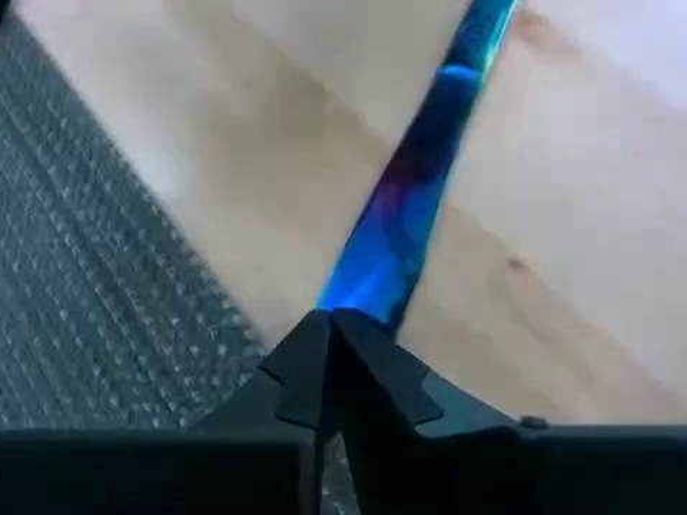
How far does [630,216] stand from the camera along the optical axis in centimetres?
10.8

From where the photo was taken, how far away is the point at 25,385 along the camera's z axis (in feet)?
0.452

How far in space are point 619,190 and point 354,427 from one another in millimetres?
79

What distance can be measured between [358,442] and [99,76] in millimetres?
146

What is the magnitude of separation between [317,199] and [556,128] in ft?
0.197

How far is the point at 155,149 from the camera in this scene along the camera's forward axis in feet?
0.463

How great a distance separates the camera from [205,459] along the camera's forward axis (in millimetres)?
32

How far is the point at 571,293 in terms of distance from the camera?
108 mm

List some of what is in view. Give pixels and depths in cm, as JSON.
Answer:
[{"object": "shiny blue utensil", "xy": [415, 200], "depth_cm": 11.9}]

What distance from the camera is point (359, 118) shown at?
12.7 centimetres

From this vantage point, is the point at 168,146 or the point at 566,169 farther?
the point at 168,146

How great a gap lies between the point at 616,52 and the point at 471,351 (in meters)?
0.078

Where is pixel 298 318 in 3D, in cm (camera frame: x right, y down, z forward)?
(-1.2, 1.6, 12.2)

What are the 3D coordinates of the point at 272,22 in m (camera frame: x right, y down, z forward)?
(-0.022, -0.071, 0.138)

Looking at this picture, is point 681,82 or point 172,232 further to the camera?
point 172,232

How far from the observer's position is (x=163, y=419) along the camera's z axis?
125 millimetres

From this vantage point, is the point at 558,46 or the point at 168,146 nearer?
the point at 558,46

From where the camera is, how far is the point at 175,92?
0.469ft
